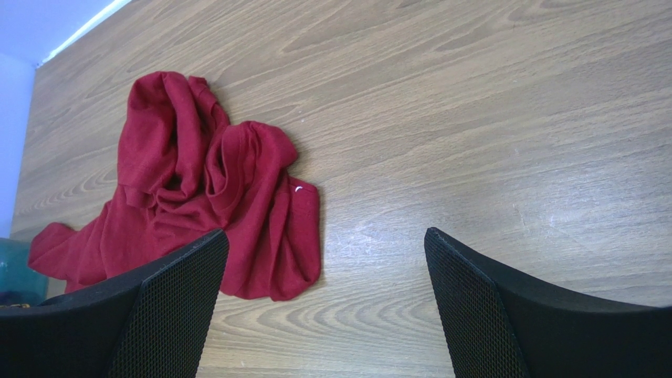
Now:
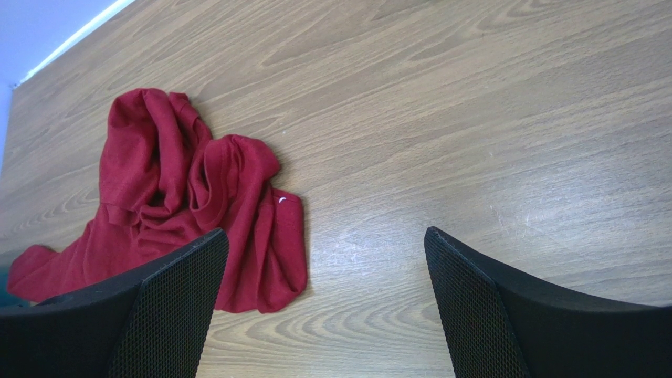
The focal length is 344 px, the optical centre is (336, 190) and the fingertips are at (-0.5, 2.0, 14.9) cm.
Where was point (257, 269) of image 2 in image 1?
[270, 257]
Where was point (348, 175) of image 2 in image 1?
[367, 167]
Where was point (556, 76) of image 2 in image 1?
[591, 72]
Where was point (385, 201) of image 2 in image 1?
[403, 195]
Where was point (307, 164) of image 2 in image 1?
[325, 154]
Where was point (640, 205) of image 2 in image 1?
out of view
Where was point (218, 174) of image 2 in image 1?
[235, 160]
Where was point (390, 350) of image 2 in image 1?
[402, 345]
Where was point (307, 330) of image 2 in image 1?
[318, 320]
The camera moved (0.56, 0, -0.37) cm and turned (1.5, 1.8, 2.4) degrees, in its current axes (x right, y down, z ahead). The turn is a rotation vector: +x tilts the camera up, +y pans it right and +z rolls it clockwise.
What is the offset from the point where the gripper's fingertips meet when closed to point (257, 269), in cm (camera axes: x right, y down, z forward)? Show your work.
Match in image 1: (270, 257)
Lens distortion: small
With the camera's turn undone = (270, 257) rotated by (-1.5, -1.8, -2.4) degrees = (261, 270)
Parallax in x = 261 - 257 = 4 px, too small to triangulate
Estimated depth: about 31.9 cm
Right of the camera = (x - centre x) * depth / focal length = (257 - 336) * 31.9 / 344 = -7.3 cm
Down from the camera = (y - centre y) * depth / focal length = (269 - 190) * 31.9 / 344 = 7.3 cm
Offset = (right, down, depth) - fingertips = (-7.3, 7.3, 31.9) - (-0.5, 2.0, 14.9) = (-6.8, 5.3, 17.0) cm
Between the fingers? no
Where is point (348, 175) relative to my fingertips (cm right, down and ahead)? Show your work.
Match in image 1: (367, 167)
Lens distortion: small
With the camera's turn undone = (367, 167) rotated by (-1.5, -1.8, -2.4) degrees = (355, 175)
Parallax in x = 355 - 348 = 7 px, too small to triangulate
Estimated depth: about 30.8 cm
Right of the camera = (x - centre x) * depth / focal length = (348 - 336) * 30.8 / 344 = 1.1 cm
Down from the camera = (y - centre y) * depth / focal length = (175 - 190) * 30.8 / 344 = -1.3 cm
Offset = (right, down, depth) - fingertips = (1.1, -1.3, 30.8) - (-0.5, 2.0, 14.9) = (1.6, -3.3, 15.9) cm
Between the fingers? no
